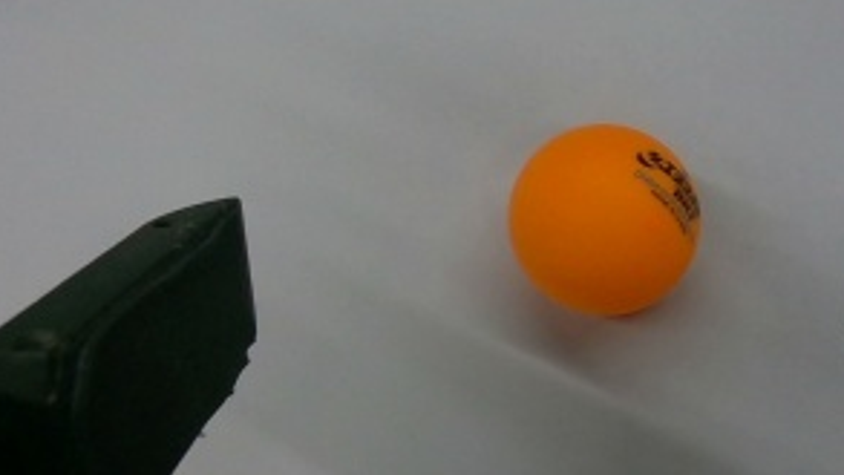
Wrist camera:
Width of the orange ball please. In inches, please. Probably around 1.5 inches.
